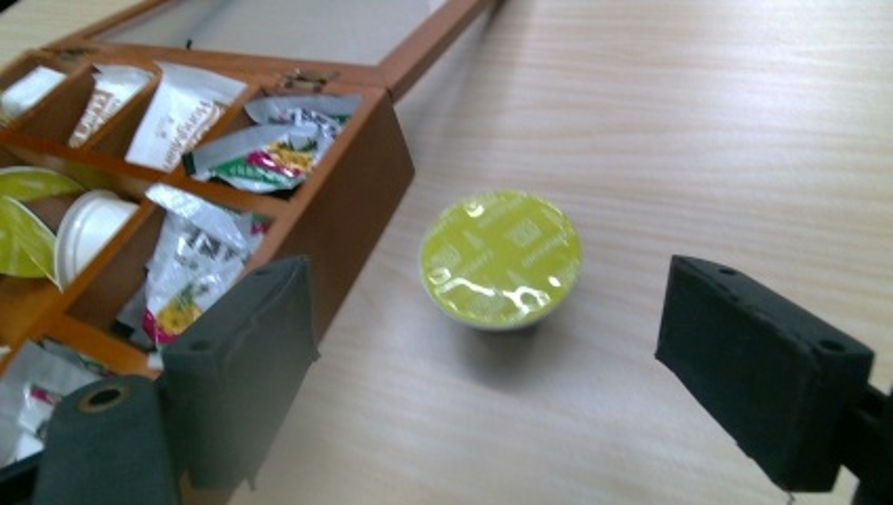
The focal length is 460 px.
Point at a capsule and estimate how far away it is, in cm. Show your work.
Location: (500, 257)
Opposite edges: (446, 313), (553, 206)
Span in the image = sqrt((553 - 446)^2 + (313 - 206)^2) = 151 px
True span: about 5.2 cm
Distance = focal length * true span / span in the image = 460 * 5.2 / 151 = 15.8 cm
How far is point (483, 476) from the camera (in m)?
0.149
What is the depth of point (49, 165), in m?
0.221
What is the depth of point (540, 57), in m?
0.258
